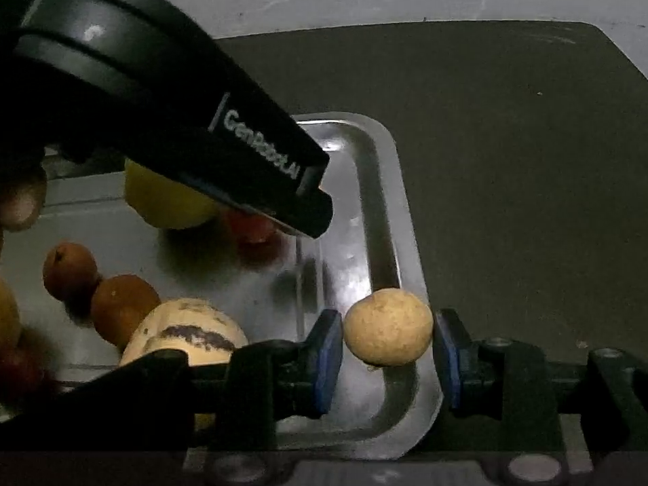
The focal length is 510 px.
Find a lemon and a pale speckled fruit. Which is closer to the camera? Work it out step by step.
Lemon: at (162, 202), depth ~ 22.0 cm
Pale speckled fruit: at (388, 328), depth ~ 12.7 cm
Comparison: 12.7 < 22.0
Closer: pale speckled fruit
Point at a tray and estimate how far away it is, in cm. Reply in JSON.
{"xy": [384, 410], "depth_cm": 20.2}
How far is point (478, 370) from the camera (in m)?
0.096
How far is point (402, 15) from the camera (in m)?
0.424
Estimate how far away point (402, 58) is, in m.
0.381
